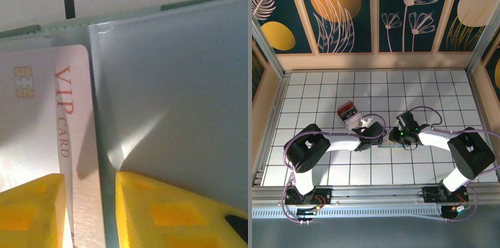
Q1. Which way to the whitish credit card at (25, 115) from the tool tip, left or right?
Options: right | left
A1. left

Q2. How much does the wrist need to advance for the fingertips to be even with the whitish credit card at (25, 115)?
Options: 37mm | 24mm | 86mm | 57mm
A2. 24mm

